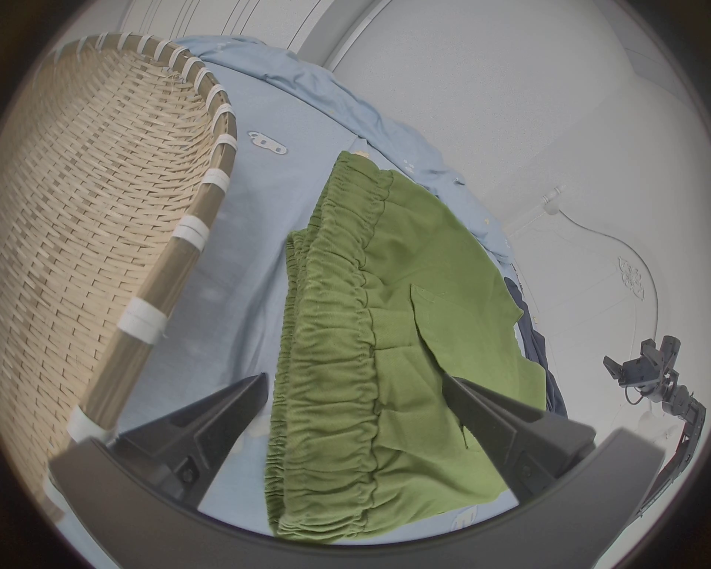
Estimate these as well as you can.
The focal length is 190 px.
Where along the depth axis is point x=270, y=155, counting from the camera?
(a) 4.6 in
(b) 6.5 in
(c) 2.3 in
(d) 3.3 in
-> (b)
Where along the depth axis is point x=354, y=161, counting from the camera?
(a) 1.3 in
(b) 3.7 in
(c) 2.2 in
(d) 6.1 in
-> (b)
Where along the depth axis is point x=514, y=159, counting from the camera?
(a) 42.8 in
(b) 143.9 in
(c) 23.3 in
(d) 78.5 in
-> (a)
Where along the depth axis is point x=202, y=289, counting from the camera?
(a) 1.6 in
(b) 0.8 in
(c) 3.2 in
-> (c)
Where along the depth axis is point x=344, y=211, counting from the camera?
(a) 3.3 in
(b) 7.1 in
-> (a)
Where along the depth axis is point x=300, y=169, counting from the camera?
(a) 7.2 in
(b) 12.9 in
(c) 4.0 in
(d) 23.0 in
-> (a)
